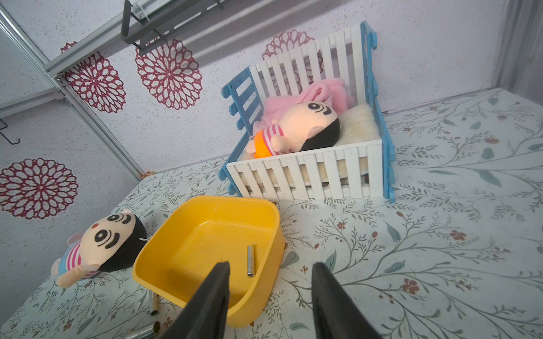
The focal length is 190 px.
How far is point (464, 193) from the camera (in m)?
0.274
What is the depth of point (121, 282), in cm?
39.1
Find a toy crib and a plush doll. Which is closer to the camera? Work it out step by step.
Toy crib: pixel (355, 40), depth ~ 41.8 cm
Plush doll: pixel (104, 250), depth ~ 36.6 cm
Comparison: 36.6 < 41.8
Answer: plush doll
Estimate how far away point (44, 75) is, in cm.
61.2
